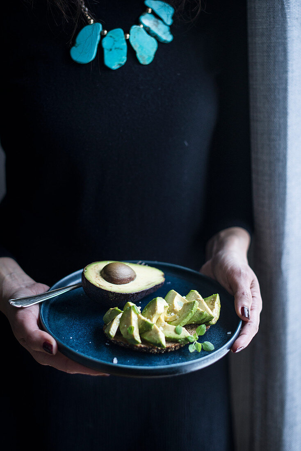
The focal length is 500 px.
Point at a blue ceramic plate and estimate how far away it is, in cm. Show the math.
Location: (100, 353)
Opposite edges: (45, 329), (240, 327)
Apparent size = √((240 - 45)² + (329 - 327)²) = 195 px
Physical size ≈ 23.5 cm
Distance from the camera = focal length · physical size / apparent size = 500 · 23.5 / 195 = 60.3 cm
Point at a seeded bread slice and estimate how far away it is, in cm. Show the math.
Location: (151, 347)
Opposite edges: (109, 340), (209, 327)
Apparent size = √((209 - 109)² + (340 - 327)²) = 101 px
Physical size ≈ 11.5 cm
Distance from the camera = focal length · physical size / apparent size = 500 · 11.5 / 101 = 56.9 cm
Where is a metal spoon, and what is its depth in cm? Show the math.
Location: (41, 296)
Opposite edges: (11, 304), (80, 285)
Apparent size = √((80 - 11)² + (304 - 285)²) = 72 px
Physical size ≈ 9.1 cm
Distance from the camera = focal length · physical size / apparent size = 500 · 9.1 / 72 = 63.2 cm
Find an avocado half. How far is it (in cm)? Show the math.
Location: (120, 291)
Opposite edges: (82, 285), (164, 282)
Apparent size = √((164 - 82)² + (285 - 282)²) = 82 px
Physical size ≈ 10.8 cm
Distance from the camera = focal length · physical size / apparent size = 500 · 10.8 / 82 = 65.9 cm
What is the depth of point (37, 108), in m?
0.726
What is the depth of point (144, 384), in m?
0.778
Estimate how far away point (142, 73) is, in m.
0.743
